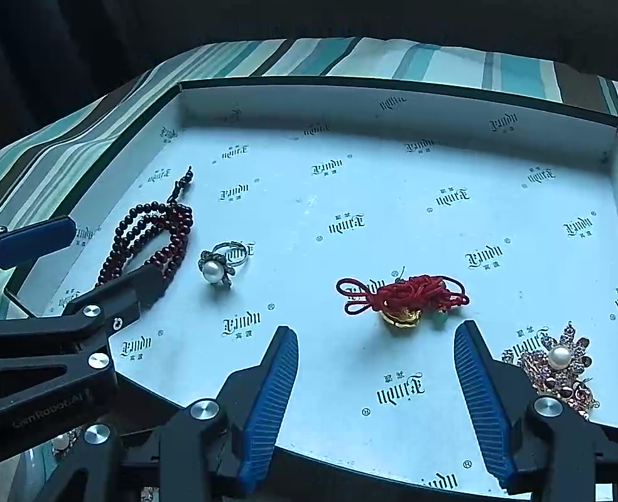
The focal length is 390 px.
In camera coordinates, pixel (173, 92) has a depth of 284mm.
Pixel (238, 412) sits 78mm from the camera.
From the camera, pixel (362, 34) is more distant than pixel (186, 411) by 516mm.
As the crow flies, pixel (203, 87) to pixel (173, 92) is 27mm.
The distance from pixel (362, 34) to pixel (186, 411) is 670mm.
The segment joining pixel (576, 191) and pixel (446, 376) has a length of 137mm.
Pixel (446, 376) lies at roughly 141mm from the camera.
